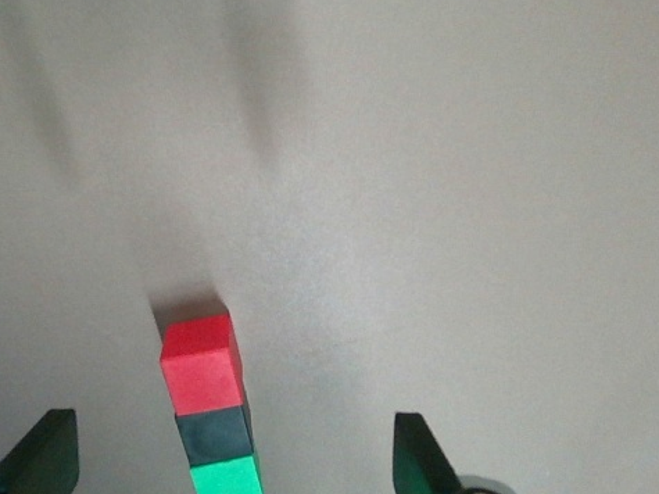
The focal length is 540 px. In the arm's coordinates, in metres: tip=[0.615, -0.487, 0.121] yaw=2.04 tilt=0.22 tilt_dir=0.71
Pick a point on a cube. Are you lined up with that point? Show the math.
Cube: at (206, 375)
Going straight down, the gripper lands at: (237, 302)
Error right in the image ~ -0.013 m
Error up in the image ~ -0.013 m
Image right, in the arm's axes = (cos(yaw), sin(yaw)) = (cos(2.04), sin(2.04)) = (-0.452, 0.892)
Image up, in the arm's axes = (-sin(yaw), cos(yaw)) = (-0.892, -0.452)
Move = error right * image right + error up * image up = -0.013 * (-0.452, 0.892) + (-0.013) * (-0.892, -0.452) = (0.017, -0.006) m
Goal = tip + move = (0.615, -0.487) + (0.017, -0.006) = (0.632, -0.493) m
Distance to move = sqrt(0.017**2 + (-0.006)**2) = 0.018 m
Lined up (within 0.02 m)? 0.018 < 0.02, so yes
